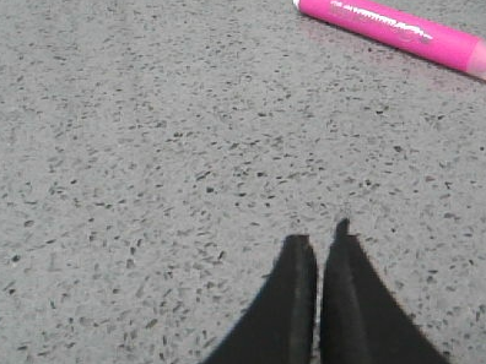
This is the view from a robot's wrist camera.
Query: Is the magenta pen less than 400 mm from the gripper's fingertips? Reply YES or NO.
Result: YES
